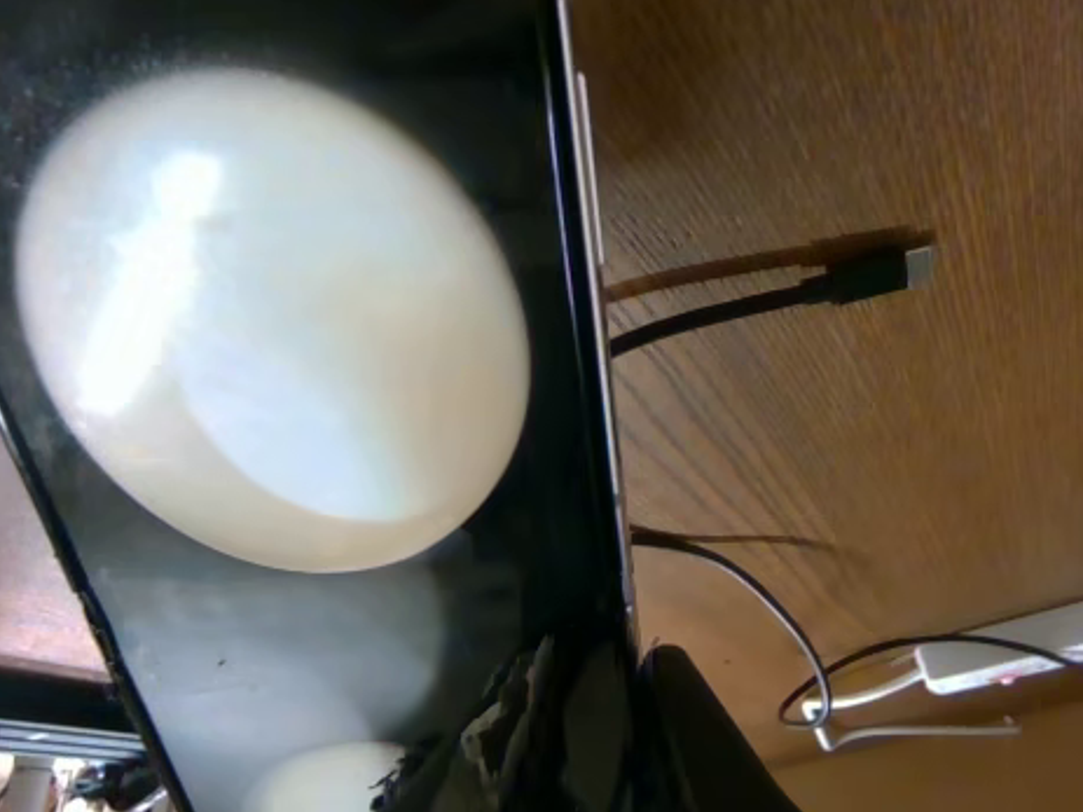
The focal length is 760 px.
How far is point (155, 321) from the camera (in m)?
0.076
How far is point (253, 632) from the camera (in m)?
0.097
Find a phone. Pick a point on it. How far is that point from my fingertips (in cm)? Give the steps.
Where the fingertips would meet: at (604, 682), depth ≈ 9.5 cm
Phone: at (447, 656), depth ≈ 9.7 cm
Forward = object depth - fingertip depth = 9.7 - 9.5 = 0.2 cm
Right of the fingertips ≈ -2.0 cm
Down from the fingertips ≈ -0.3 cm
Distance = √(forward² + right² + down²) = √(0.2² + (-2.0)² + (-0.3)²) = 2.0 cm
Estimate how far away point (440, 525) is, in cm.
8.7
